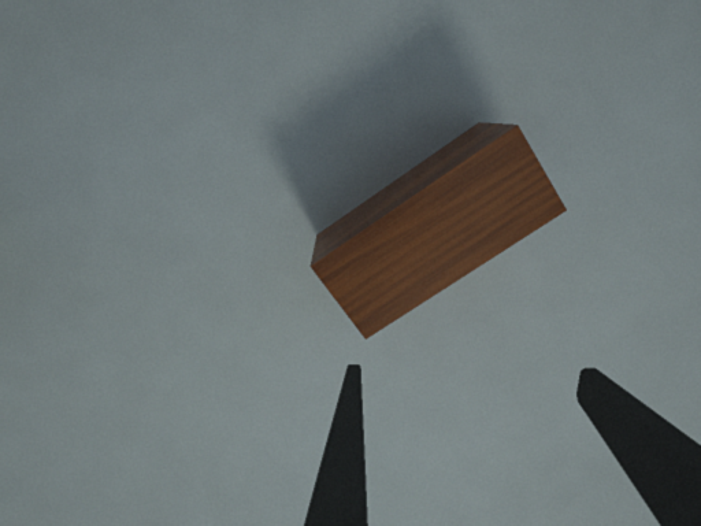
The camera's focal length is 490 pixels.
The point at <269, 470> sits 36 centimeters from the camera.
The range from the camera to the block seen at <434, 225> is 24 centimeters.
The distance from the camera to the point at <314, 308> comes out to 32 centimeters.
